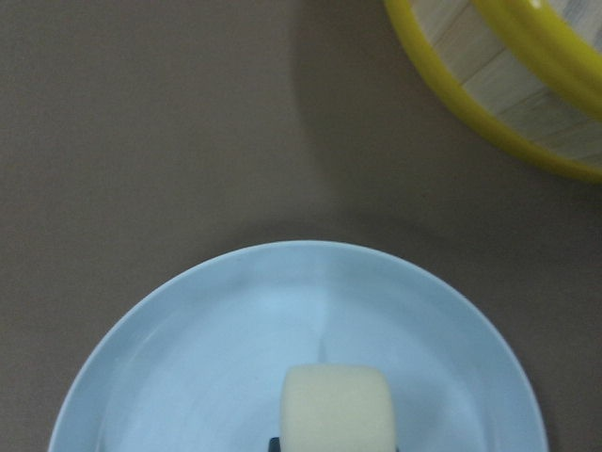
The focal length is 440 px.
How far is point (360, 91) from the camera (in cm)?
18.2
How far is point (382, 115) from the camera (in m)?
0.183
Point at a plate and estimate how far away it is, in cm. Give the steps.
Location: (187, 377)
Edges: (96, 346), (509, 346)
Size in pixels = 509 - 96 = 413 px
Physical size ≈ 14.8 cm
Depth = focal length · physical size / size in pixels = 440 · 14.8 / 413 = 15.8 cm
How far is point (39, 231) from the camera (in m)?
0.177
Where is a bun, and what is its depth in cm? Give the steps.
Location: (337, 408)
Edges: (281, 408), (392, 408)
Size in pixels = 392 - 281 = 111 px
Physical size ≈ 3.0 cm
Depth = focal length · physical size / size in pixels = 440 · 3.0 / 111 = 11.9 cm
